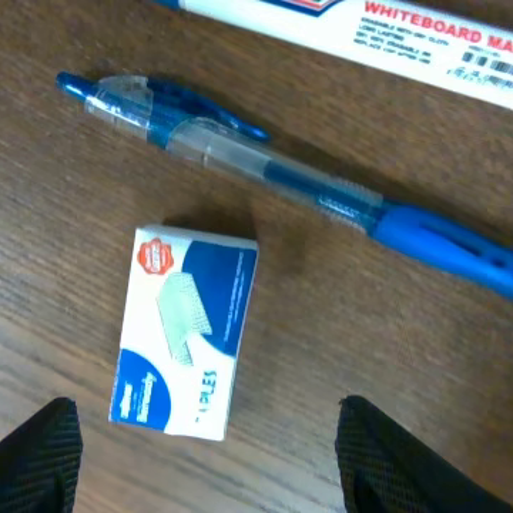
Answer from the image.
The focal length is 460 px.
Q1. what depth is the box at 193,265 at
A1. Somewhere near 0.114 meters.

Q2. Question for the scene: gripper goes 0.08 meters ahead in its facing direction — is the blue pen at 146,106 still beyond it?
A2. nope

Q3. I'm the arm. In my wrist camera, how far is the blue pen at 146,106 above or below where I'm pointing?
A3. 0.055 meters up in the wrist view.

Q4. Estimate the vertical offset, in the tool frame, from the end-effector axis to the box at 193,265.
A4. It's 0.020 meters up.

